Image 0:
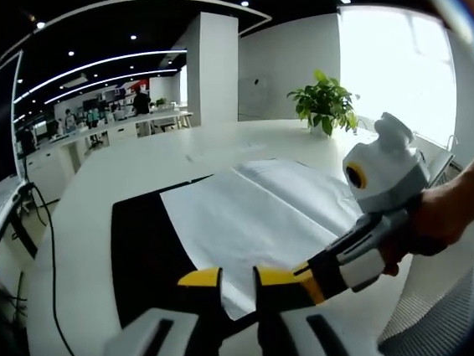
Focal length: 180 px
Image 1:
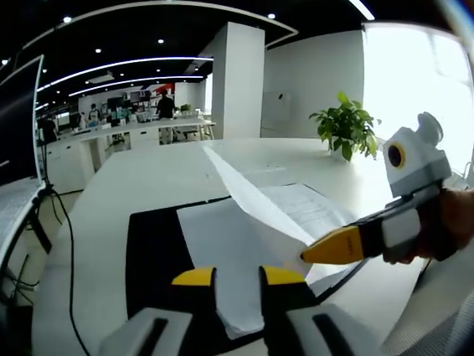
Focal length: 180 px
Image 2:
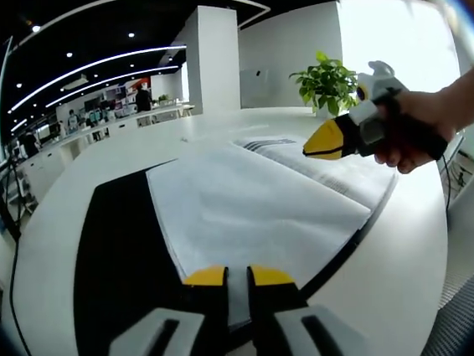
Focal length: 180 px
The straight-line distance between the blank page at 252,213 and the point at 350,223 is ten centimetres.
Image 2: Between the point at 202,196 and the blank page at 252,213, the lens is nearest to the blank page at 252,213.
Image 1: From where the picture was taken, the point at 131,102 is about three hundred ninety-one centimetres away.
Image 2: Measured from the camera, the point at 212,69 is two hundred forty-six centimetres away.
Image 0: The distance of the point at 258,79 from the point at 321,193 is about three hundred forty centimetres.
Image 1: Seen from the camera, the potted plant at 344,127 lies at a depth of seventy-four centimetres.
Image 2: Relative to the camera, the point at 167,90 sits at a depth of five hundred seventy-nine centimetres.
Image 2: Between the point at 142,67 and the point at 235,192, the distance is seven hundred twenty-three centimetres.
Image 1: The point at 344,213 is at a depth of thirty-six centimetres.
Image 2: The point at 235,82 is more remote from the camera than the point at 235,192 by two hundred fifty-six centimetres.
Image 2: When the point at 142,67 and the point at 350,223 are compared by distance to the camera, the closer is the point at 350,223.
